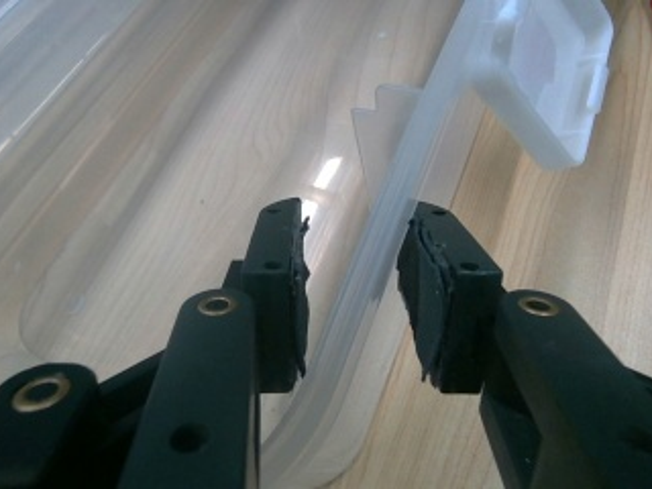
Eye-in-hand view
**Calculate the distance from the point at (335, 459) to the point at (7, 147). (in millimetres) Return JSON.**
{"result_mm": 268}

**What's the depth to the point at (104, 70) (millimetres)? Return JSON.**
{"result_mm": 290}

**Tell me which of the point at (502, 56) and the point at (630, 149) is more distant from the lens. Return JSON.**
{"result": "point at (630, 149)"}

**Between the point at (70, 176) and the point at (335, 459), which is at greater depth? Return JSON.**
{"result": "point at (70, 176)"}

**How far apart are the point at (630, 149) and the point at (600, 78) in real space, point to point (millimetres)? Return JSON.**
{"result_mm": 62}

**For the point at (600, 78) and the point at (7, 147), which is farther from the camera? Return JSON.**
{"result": "point at (7, 147)"}

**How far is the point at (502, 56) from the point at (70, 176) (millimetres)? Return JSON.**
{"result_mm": 234}

